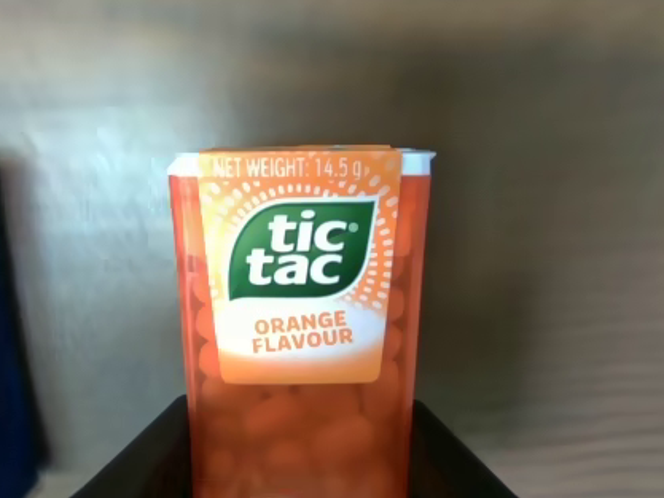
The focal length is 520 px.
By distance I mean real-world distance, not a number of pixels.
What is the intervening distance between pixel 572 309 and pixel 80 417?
0.128 meters

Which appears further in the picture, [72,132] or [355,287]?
[72,132]

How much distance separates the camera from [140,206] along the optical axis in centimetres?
11.9

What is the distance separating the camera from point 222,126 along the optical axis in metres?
0.118

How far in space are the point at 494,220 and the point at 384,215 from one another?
6.6cm

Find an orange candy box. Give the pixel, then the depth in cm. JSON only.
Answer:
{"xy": [304, 304], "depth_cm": 7.4}

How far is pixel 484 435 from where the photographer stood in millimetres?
140

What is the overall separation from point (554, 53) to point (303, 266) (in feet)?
0.302

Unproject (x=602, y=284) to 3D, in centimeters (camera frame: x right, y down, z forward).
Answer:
(6.9, 0.9, 13.7)

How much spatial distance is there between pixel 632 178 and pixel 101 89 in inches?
5.13

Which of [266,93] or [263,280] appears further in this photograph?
[266,93]

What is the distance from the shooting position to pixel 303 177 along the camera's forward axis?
72 mm

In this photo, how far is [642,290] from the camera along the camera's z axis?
139 mm

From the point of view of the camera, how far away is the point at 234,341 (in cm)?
7.4

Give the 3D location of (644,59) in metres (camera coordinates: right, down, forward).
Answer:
(0.075, -0.046, 0.129)

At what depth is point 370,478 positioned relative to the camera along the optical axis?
0.079 metres

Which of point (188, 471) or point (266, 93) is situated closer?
point (188, 471)

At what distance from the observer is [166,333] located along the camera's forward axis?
124mm
